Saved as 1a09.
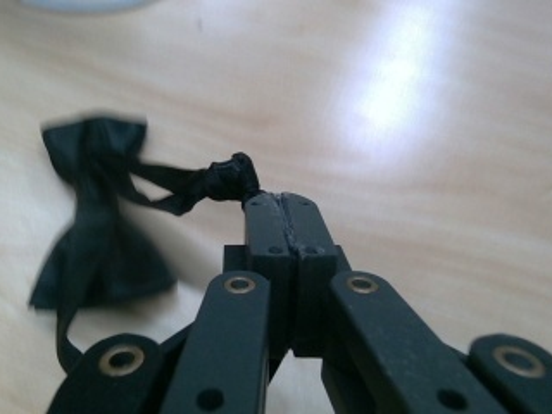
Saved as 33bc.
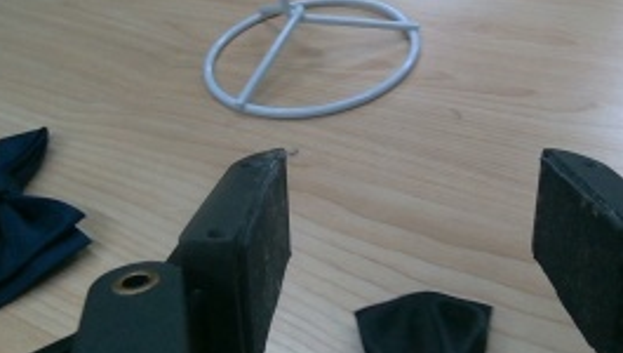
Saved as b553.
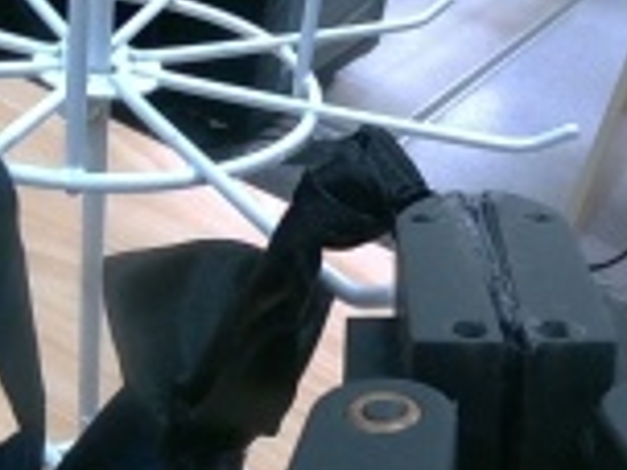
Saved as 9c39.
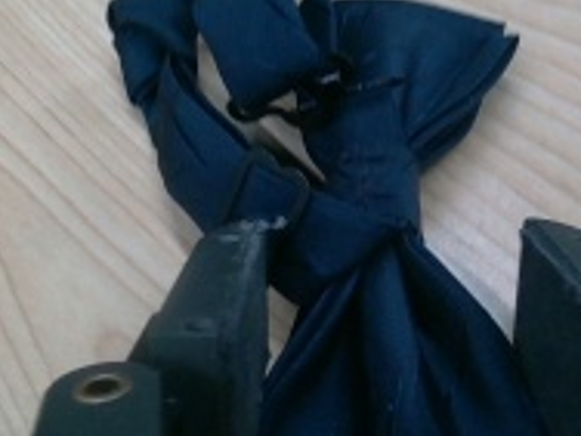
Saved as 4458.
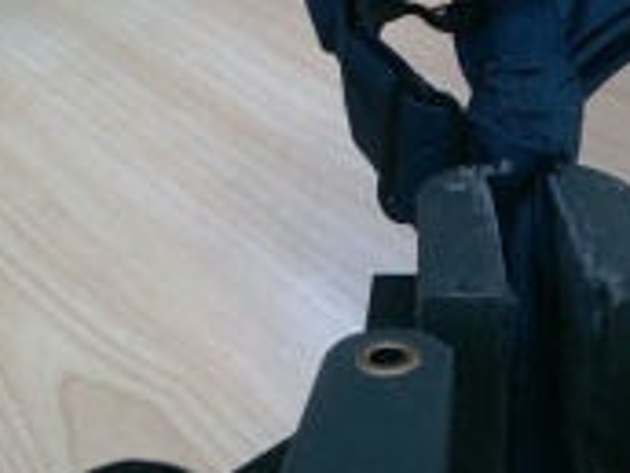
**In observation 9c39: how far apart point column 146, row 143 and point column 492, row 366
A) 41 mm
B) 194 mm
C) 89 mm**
C

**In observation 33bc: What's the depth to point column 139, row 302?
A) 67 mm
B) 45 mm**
A

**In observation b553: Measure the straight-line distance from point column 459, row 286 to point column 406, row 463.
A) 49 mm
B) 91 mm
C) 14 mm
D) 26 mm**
D

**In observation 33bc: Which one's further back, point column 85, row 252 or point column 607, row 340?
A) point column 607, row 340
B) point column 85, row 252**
B

